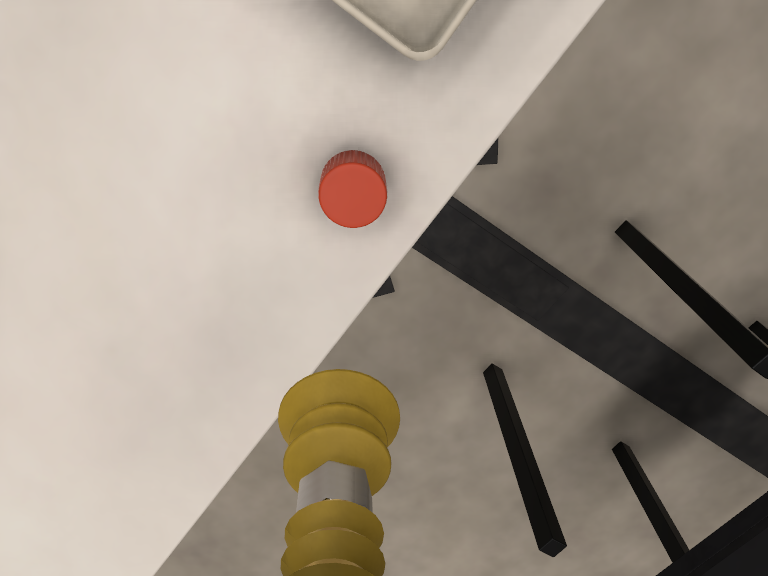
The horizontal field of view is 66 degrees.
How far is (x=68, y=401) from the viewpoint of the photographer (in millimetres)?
304

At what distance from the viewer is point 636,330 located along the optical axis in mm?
1188

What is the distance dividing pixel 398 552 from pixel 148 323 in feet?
4.459

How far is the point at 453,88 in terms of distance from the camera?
0.240m

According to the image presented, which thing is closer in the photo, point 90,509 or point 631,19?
point 90,509

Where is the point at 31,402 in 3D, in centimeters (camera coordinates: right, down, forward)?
(-18.1, 5.9, 30.4)

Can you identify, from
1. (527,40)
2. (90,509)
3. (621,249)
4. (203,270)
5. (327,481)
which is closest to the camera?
(327,481)

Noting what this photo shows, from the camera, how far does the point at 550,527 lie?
855 millimetres

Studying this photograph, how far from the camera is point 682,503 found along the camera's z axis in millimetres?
1432

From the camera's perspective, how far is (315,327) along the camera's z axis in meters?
0.289

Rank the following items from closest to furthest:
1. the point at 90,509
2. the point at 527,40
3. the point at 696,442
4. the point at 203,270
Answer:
the point at 527,40
the point at 203,270
the point at 90,509
the point at 696,442

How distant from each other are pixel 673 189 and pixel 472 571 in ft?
3.457

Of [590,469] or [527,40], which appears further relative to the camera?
[590,469]

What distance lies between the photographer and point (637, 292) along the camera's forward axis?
1.154 meters

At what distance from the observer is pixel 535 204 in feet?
3.482

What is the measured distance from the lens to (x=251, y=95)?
0.238 metres

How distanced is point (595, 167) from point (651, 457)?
72.3 cm

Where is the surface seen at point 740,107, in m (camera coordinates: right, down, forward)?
(0.599, -0.303, 0.995)

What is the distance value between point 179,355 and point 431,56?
18.5 cm

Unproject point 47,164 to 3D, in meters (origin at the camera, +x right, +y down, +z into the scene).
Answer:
(-0.141, -0.052, 0.248)

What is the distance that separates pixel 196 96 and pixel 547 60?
0.463ft

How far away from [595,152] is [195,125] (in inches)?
35.86

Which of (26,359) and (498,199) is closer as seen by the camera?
(26,359)
